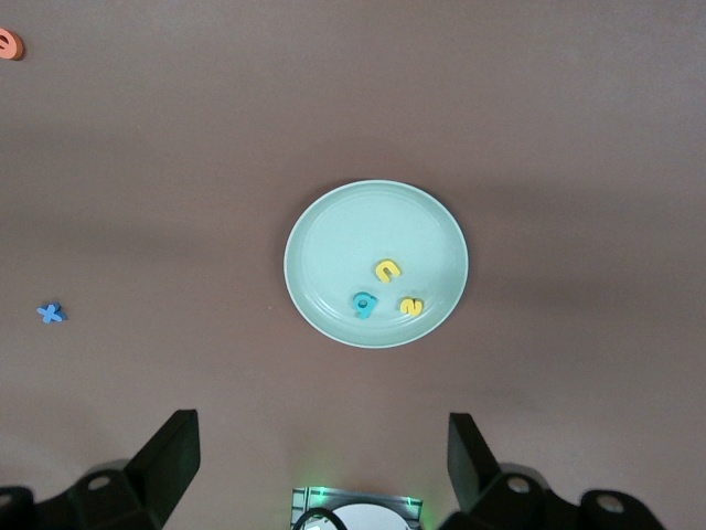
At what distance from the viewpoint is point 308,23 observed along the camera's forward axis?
0.39m

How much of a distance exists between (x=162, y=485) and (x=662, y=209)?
518 mm

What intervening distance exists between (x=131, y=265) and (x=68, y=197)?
0.10m

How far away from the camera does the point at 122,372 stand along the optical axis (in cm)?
56.2

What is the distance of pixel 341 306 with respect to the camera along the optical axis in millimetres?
499

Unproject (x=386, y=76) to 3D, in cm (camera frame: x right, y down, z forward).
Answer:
(3.0, -18.1, 40.6)

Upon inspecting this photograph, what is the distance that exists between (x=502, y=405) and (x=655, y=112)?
380 mm

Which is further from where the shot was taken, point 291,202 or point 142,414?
point 142,414

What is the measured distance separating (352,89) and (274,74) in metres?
0.08

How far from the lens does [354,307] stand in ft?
1.63

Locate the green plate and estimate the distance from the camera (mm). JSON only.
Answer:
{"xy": [331, 248], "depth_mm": 473}

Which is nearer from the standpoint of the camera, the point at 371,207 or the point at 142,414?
the point at 371,207

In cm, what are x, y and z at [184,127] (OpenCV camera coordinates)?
(-17.3, -14.1, 43.1)

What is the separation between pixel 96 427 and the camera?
603 mm

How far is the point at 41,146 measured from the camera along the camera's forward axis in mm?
443

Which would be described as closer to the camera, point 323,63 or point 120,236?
point 323,63

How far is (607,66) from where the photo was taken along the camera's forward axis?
396mm

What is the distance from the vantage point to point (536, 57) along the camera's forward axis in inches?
15.56
